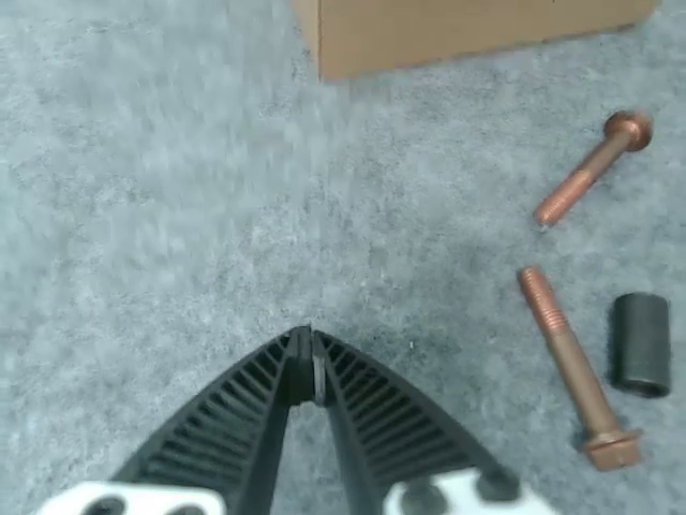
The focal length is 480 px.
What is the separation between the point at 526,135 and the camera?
23.1 centimetres

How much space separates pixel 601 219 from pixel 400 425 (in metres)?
0.164

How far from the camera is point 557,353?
177 millimetres

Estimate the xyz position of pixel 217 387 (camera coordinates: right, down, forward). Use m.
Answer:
(-0.026, 0.027, 0.102)

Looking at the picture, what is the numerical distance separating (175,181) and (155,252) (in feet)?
0.115

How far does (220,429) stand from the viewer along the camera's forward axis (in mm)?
90

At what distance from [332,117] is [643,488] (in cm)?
19.3

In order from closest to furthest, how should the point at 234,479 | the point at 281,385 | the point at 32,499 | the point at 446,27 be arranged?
the point at 234,479 < the point at 281,385 < the point at 32,499 < the point at 446,27

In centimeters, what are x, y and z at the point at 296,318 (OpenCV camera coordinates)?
(-1.8, 2.3, 18.6)

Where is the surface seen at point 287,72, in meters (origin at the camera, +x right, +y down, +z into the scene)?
(-0.027, -0.093, 0.244)

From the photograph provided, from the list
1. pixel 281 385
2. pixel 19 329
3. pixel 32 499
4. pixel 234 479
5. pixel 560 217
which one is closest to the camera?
pixel 234 479

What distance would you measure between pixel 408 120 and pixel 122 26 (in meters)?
0.159

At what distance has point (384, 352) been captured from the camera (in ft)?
0.595

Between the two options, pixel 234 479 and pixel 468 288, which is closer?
pixel 234 479

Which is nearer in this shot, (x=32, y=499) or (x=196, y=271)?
(x=32, y=499)

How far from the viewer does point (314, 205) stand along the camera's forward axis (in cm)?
20.9

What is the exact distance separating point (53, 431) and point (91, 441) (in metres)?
0.014

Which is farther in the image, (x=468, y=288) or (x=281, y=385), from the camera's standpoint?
(x=468, y=288)

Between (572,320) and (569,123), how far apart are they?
0.335 ft

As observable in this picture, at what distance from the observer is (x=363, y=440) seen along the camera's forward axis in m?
0.088

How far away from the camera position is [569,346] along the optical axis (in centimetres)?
17.6

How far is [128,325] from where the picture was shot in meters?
0.183

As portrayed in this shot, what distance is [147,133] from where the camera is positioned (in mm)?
223
